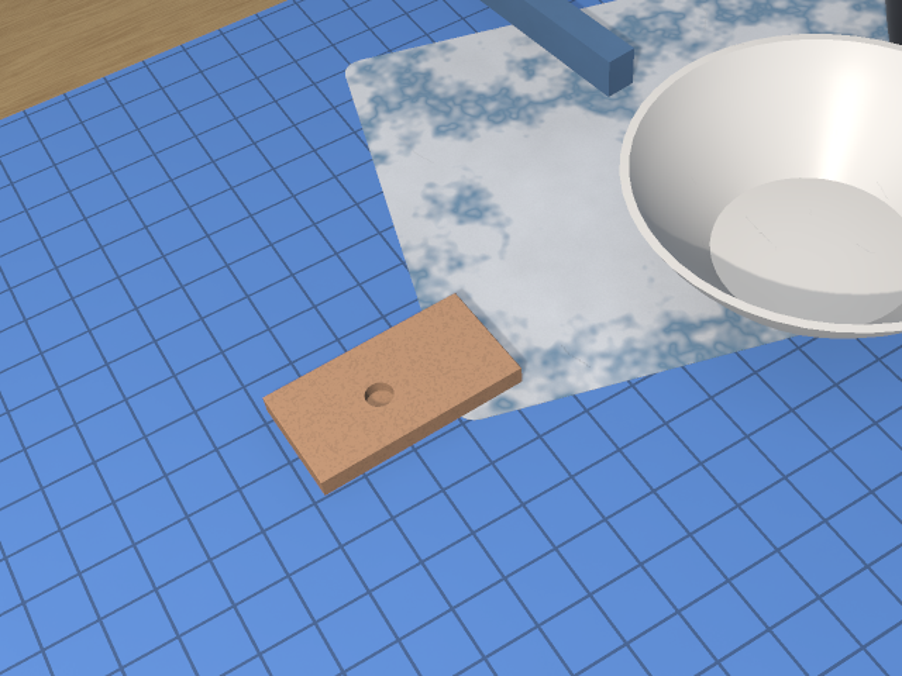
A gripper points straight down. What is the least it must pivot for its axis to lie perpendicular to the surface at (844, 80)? 54 degrees
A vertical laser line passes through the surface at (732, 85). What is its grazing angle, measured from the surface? 34 degrees
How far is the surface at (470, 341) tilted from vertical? 90 degrees
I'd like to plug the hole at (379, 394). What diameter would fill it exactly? 1 centimeter
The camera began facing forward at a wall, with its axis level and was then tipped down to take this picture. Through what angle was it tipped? 52 degrees
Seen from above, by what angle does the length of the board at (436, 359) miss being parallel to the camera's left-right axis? 33 degrees
